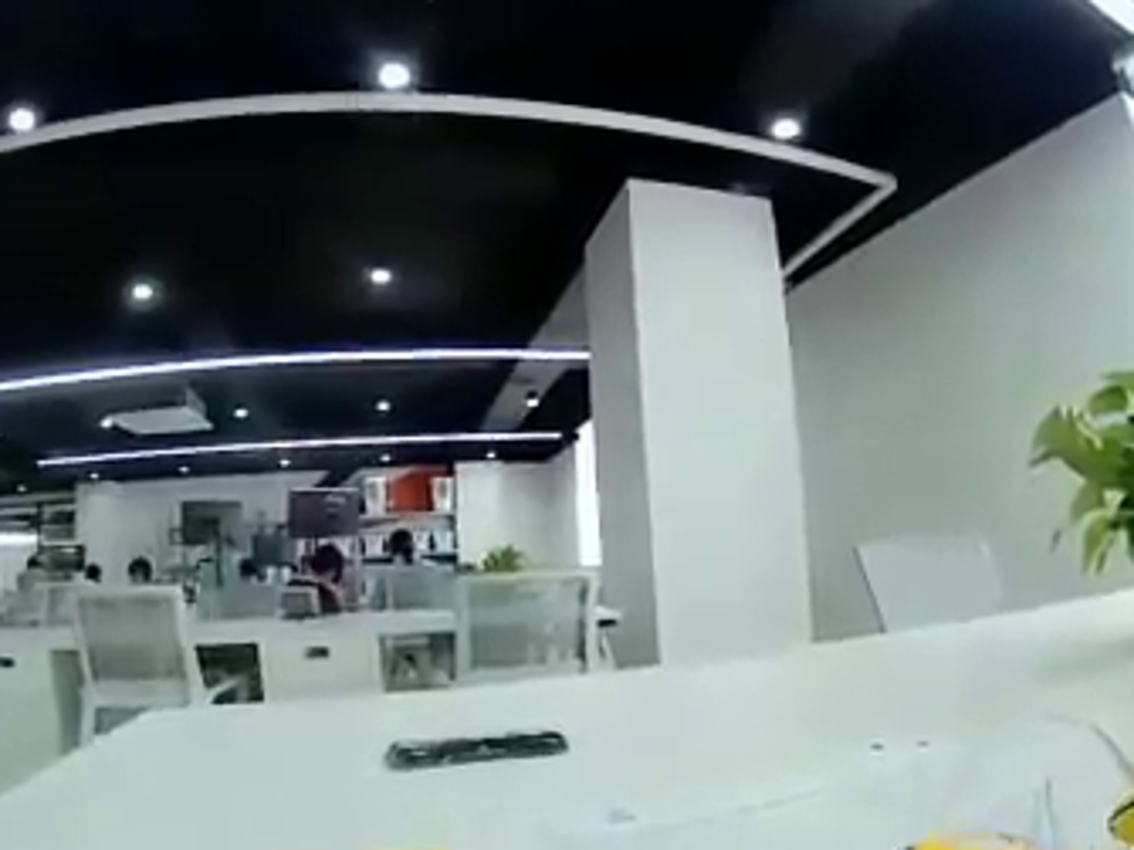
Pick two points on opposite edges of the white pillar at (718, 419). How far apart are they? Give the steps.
True span: about 87.6 cm
Edges: (598, 427), (793, 415)
Span in the image = sqrt((793 - 598)^2 + (427 - 415)^2) = 195 px
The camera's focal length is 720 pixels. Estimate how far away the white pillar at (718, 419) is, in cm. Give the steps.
Depth = focal length * true span / span in the image = 720 * 87.6 / 195 = 323.4 cm
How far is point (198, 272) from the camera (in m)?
3.284
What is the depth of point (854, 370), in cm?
362.7
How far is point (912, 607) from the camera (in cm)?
142.9
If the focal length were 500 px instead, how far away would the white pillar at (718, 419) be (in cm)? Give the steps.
Depth = focal length * true span / span in the image = 500 * 87.6 / 195 = 224.6 cm
